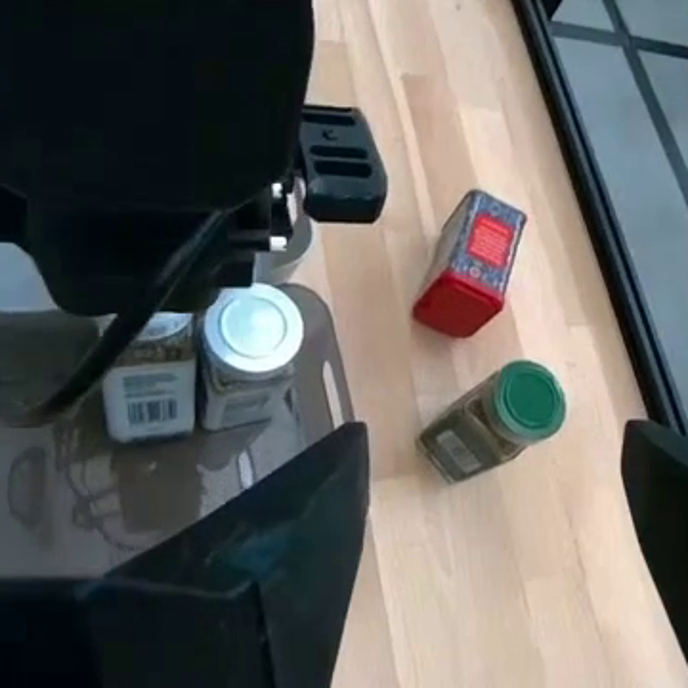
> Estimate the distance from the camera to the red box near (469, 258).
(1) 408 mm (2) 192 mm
1
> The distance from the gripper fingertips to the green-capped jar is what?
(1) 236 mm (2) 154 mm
1
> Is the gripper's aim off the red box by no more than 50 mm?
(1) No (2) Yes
2
